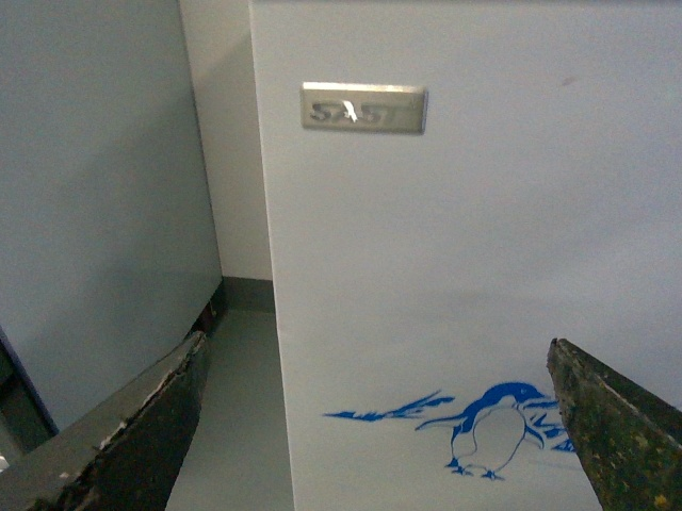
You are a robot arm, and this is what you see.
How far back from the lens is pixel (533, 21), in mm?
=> Maybe 207 millimeters.
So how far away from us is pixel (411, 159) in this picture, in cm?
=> Estimated at 25 centimeters.
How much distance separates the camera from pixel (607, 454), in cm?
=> Somewhere near 8 centimeters.
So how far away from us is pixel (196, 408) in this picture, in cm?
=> 9 centimeters or so.
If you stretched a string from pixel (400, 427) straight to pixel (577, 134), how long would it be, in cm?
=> Roughly 27 centimeters in a straight line.
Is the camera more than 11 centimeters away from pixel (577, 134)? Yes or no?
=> Yes
